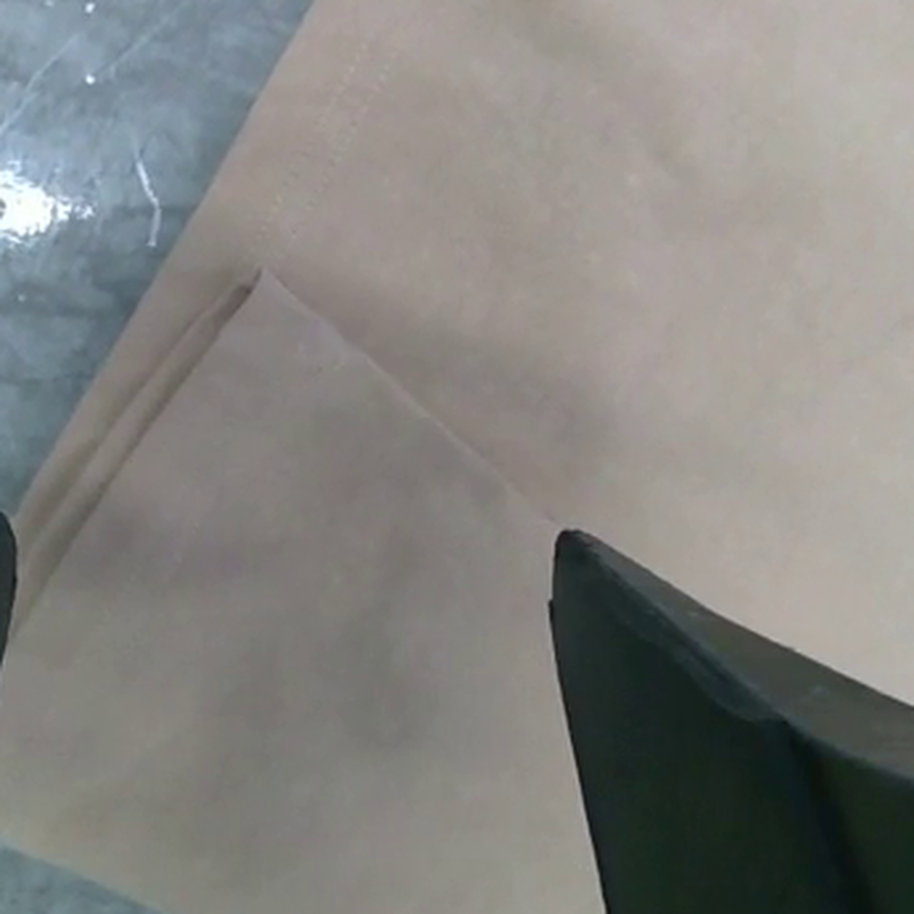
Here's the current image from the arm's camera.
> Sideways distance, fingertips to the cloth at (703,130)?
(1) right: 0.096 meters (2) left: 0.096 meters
(1)
